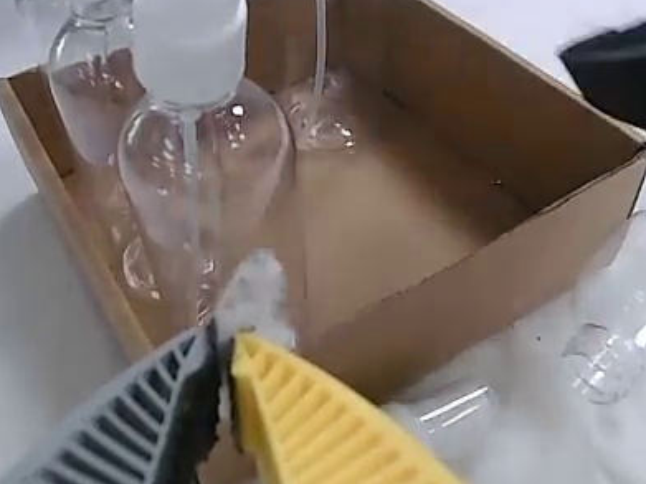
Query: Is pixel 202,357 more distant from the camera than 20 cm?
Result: No
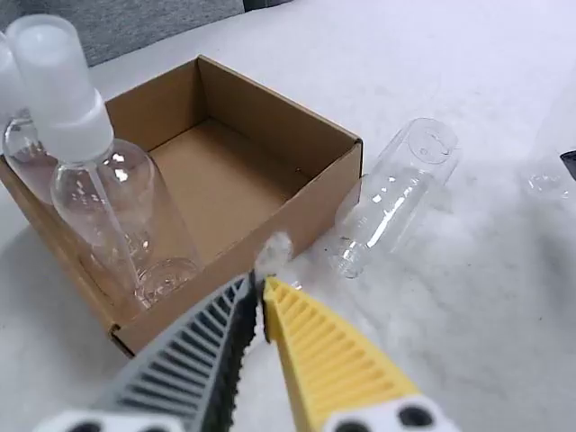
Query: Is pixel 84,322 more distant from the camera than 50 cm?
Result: No
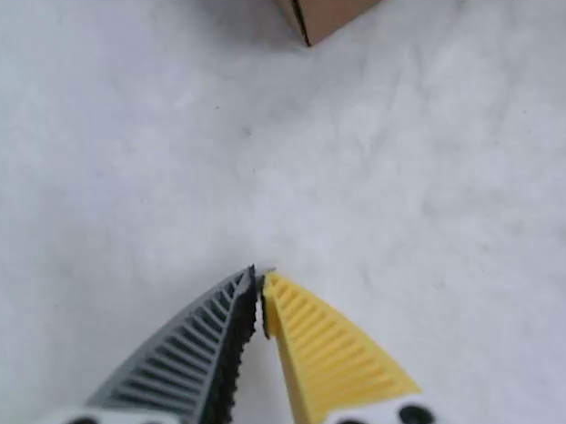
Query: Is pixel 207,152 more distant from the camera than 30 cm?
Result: No
